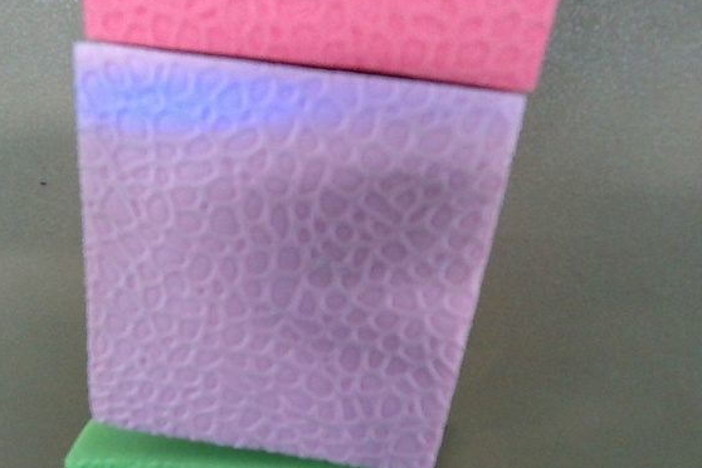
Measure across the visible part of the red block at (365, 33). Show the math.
True size ~ 5.8 cm
Edges: (86, 33), (550, 33)
Size in the image = 550 - 86 = 464 px
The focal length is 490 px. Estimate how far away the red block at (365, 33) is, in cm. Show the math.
Distance from the camera = focal length * true size / size in the image = 490 * 5.8 / 464 = 6.1 cm
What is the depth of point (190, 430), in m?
0.084
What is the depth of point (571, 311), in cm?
13.0
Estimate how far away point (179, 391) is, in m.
0.081
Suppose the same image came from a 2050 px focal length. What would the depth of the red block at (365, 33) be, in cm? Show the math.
Distance from the camera = focal length * true size / size in the image = 2050 * 5.8 / 464 = 25.6 cm
